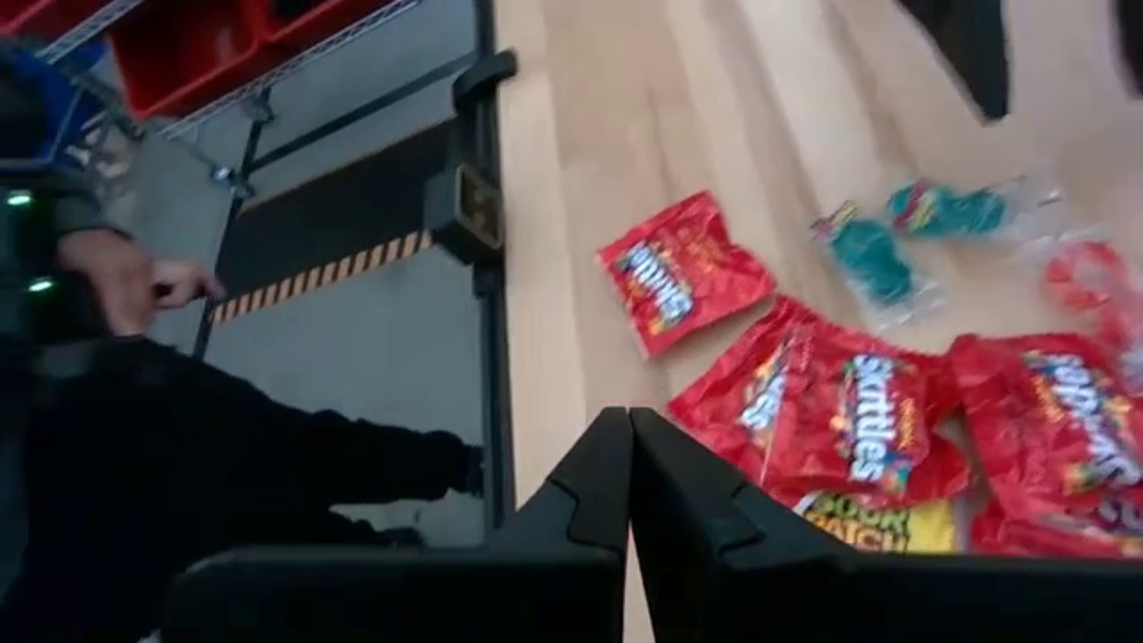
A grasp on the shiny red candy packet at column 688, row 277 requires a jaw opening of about 6 centimeters.
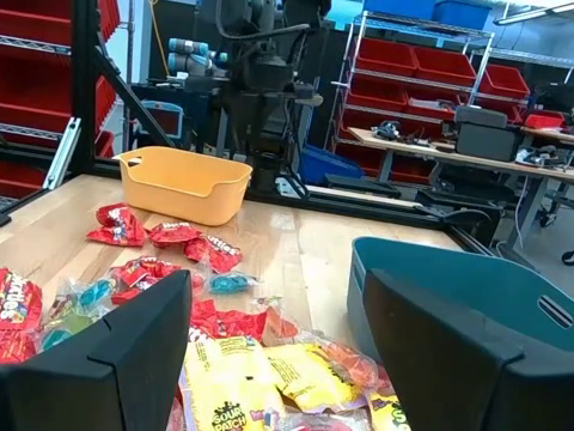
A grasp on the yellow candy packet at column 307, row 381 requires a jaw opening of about 7 centimeters.
